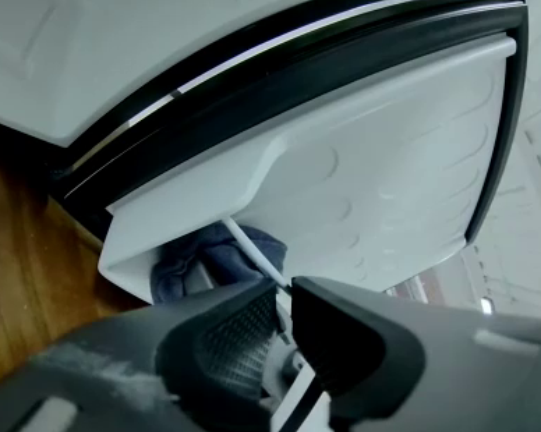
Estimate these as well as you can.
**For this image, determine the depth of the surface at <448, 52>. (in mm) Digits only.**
88

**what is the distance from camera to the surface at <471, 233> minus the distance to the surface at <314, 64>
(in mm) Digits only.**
191

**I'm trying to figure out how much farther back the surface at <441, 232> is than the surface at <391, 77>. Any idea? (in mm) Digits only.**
175

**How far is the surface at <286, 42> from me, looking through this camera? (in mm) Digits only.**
91

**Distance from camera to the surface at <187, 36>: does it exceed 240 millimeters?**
No

